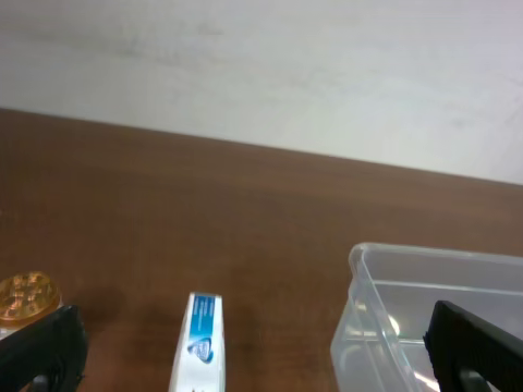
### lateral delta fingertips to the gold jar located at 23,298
About 14.9cm to the left, I think.

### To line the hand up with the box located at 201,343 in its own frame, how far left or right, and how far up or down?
You'd move 3.6cm to the left and 10.6cm down.

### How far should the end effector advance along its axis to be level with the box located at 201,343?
Roughly 8.7cm ahead of the tips.

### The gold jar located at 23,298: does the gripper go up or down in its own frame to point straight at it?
Move down.

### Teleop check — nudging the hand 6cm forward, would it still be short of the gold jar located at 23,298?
Yep

